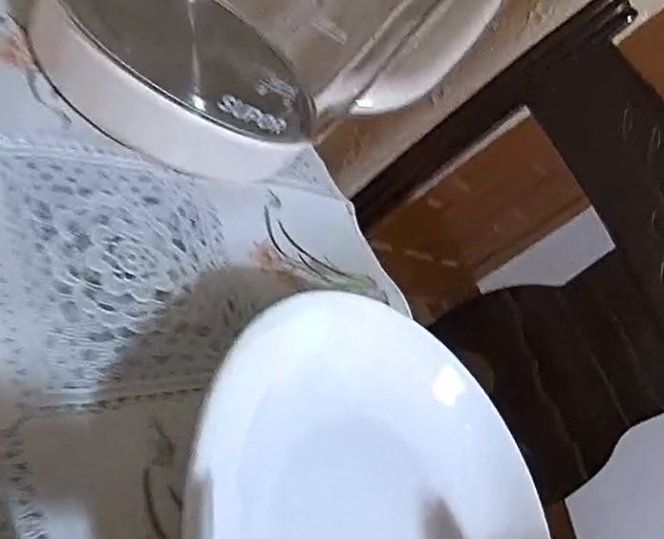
Estimate the camera's range to the point at (26, 266). In cm, please. A rough figure will do. Format: JSON

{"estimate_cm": 16}

How far apart, point to point, are the point at (56, 394) and the point at (644, 204)? In cm, please. A rough figure will do. Format: JSON

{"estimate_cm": 36}

I'm trying to figure out how much farther back the point at (644, 204) is than the point at (90, 17). Any idea? In cm, please. A rough figure will do. Format: JSON

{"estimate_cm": 14}

Please estimate how far the point at (139, 534) lies from the point at (341, 472). In cm, please. A rough figure will do. Format: JSON

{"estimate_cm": 9}

Looking at this photo, what's the depth of the point at (420, 505)? In cm, please. A rough figure will do. Format: JSON

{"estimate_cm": 23}

What is the distance between the camera and the point at (341, 472)? In cm, please. A rough figure will do. Format: JSON

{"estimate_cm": 20}

